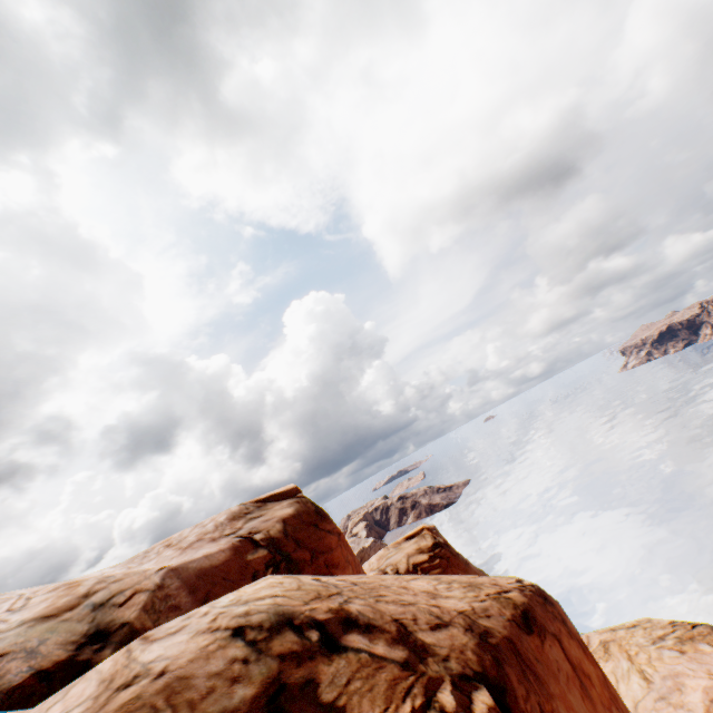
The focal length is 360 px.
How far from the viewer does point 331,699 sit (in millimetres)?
5227

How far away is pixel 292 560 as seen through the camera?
1287 centimetres

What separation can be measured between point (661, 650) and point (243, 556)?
16.5m

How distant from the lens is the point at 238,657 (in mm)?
5660

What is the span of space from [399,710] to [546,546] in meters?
69.8

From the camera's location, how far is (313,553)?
13.8 meters

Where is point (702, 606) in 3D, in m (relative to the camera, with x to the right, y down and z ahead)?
(33.42, 24.16, 34.44)

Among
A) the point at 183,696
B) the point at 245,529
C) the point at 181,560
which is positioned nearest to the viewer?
the point at 183,696

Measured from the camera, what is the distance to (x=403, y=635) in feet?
22.7

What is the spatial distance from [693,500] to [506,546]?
30.9 m

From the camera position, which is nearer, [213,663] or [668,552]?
[213,663]

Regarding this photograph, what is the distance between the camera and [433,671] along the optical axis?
614 centimetres

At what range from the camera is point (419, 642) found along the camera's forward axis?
681 centimetres

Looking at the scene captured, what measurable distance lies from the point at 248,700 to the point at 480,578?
908 centimetres

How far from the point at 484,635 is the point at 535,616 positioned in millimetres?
3068

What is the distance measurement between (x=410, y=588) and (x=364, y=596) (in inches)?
83.0

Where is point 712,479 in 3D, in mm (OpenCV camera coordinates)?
(53510, 18507, 53594)

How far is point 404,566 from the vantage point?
92.1ft

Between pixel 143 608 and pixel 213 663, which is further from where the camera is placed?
pixel 143 608

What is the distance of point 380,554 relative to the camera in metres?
31.8

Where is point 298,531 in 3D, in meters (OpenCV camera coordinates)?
(-2.43, 7.28, 14.80)

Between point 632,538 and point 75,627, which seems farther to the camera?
point 632,538

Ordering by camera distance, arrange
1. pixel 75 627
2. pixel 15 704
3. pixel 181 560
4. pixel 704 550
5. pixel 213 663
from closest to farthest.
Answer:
1. pixel 213 663
2. pixel 15 704
3. pixel 75 627
4. pixel 181 560
5. pixel 704 550
